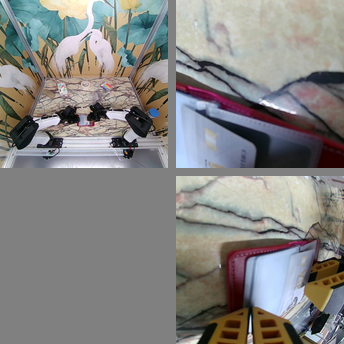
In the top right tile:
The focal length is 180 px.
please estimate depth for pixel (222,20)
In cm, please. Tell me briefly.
Estimated at 7.9 centimetres.

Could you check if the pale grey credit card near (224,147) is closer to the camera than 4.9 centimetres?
no

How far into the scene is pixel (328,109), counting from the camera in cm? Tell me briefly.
Depth: 6.2 centimetres.

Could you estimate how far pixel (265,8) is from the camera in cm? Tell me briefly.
Looks like 6.7 centimetres.

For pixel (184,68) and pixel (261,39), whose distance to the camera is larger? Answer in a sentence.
The farther one is pixel (184,68).

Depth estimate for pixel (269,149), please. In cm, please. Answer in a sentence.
Pixel (269,149) sits about 7.1 centimetres away.

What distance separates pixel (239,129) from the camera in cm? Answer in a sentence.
Pixel (239,129) sits about 7.7 centimetres away.

